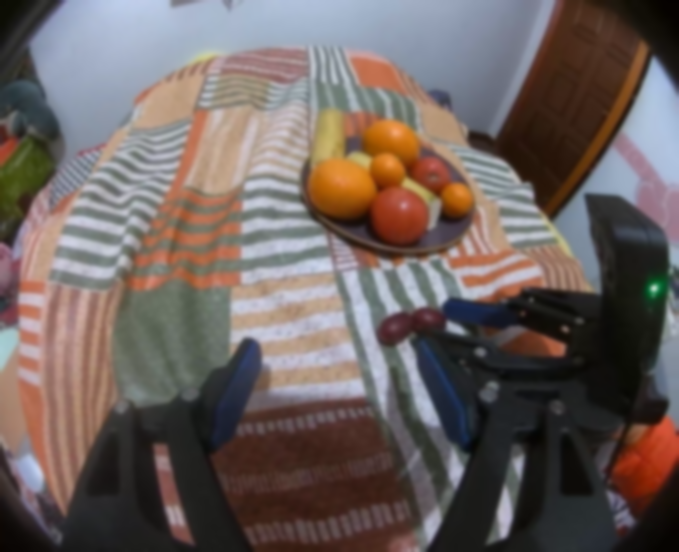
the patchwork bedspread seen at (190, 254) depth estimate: 20.1 cm
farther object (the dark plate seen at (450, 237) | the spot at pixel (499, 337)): the dark plate seen at (450, 237)
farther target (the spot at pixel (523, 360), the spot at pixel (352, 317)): the spot at pixel (352, 317)
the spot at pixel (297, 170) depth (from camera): 27.3 cm
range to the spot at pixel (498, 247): 26.1 cm
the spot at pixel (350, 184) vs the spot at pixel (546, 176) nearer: the spot at pixel (350, 184)
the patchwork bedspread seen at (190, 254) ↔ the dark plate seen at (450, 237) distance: 23.6 cm
